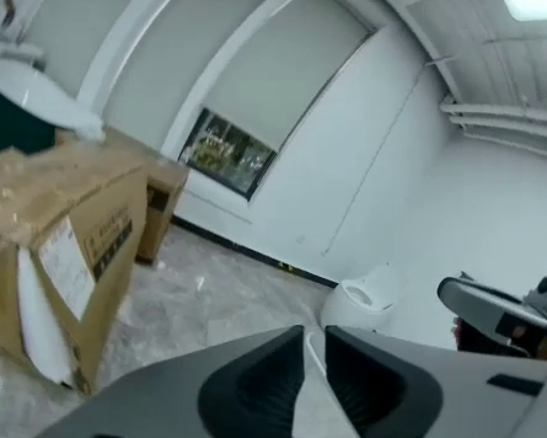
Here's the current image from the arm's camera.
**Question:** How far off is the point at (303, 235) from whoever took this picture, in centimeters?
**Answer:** Around 180.1 centimeters.

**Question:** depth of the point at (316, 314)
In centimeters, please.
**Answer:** About 147.8 centimeters from the camera.

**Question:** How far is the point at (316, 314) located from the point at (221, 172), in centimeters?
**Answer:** Best guess: 155.3 centimeters.

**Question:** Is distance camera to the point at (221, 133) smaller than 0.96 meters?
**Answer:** Nope

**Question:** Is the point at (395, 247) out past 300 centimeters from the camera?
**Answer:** Nope

